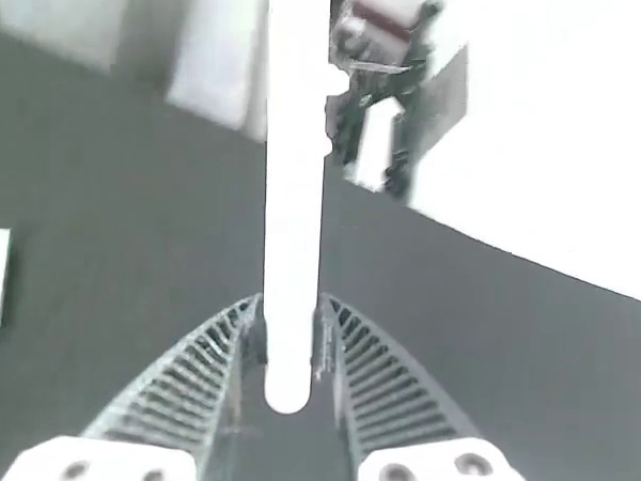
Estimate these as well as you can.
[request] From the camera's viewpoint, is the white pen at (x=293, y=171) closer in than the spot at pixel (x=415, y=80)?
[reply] yes
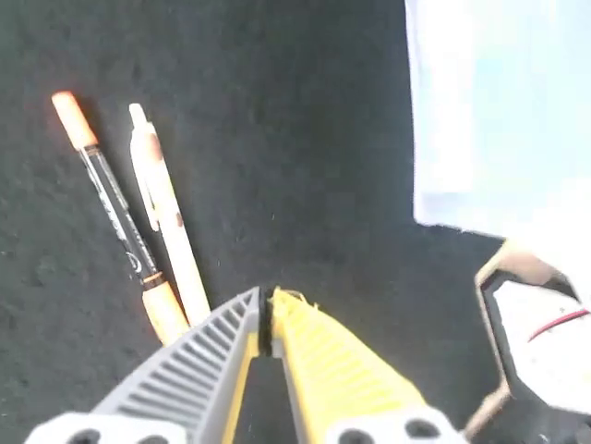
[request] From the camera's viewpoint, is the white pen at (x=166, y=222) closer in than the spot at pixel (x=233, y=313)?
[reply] no
